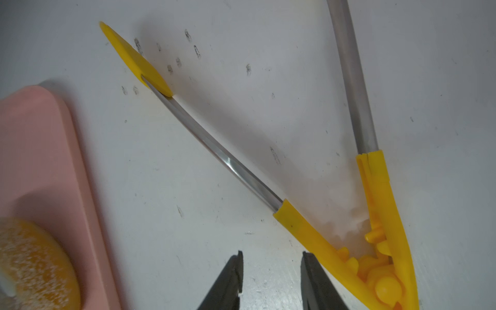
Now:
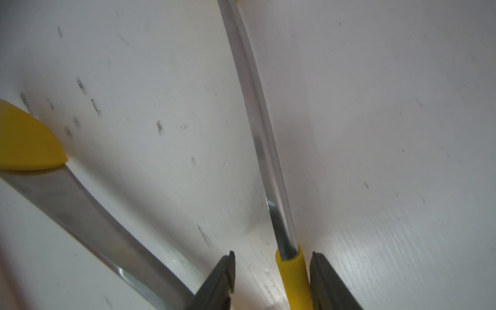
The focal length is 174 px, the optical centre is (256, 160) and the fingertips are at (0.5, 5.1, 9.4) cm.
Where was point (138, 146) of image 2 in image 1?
[228, 82]
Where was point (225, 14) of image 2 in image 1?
out of view
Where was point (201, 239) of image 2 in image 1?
[272, 159]
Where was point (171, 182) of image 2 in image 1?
[252, 112]
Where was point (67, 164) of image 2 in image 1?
[173, 97]
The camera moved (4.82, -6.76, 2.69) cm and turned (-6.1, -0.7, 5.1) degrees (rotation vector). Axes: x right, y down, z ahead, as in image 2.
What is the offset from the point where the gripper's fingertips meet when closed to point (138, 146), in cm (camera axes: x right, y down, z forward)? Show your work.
Same point in image 1: (228, 82)
Lens distortion: small
With the camera's turn undone = (228, 82) rotated by (6.1, 0.7, -5.1) degrees = (221, 62)
Shift in y = 62 - 146 = -84 px
Pixels from centre = 62 - 160 = -98 px
Depth = (focal length × move down - pixels from centre × move ahead) / shift = (174 × (-6.76) - (-98) × 2.69) / (-84) = (-1176.24 - (-263.62)) / (-84) = -912.62 / (-84) = 10.9 cm
Right of the camera = (x - centre x) × depth / focal length = (138 - 256) × 10.9 / 174 = -7.4 cm
Down from the camera = (y - centre y) × depth / focal length = (146 - 160) × 10.9 / 174 = -0.9 cm
From the fingertips = (right, down, depth) - fingertips = (-7.4, -0.9, 10.9) - (0.5, 5.1, 9.4) = (-7.9, -6.0, 1.5) cm
Between the fingers? no
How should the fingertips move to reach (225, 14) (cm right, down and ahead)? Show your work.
Same point in image 1: out of view, so can't triangulate
Depth by eye ≈ 9.8 cm
Right of the camera ≈ -1.8 cm
Down from the camera ≈ -7.7 cm
From the fingertips = (right, down, depth) - fingertips = (-1.8, -7.7, 9.8) - (0.5, 5.1, 9.4) = (-2.3, -12.8, 0.4) cm
Between the fingers? no
